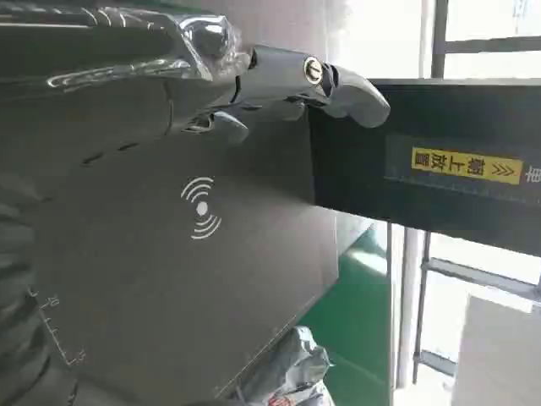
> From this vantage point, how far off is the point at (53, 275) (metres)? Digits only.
0.206
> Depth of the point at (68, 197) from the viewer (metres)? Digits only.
0.207
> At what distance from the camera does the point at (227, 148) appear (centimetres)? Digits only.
29.1
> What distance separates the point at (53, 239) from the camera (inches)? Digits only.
8.0
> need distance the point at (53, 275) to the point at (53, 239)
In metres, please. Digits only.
0.020
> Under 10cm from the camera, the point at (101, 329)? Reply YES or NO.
NO.
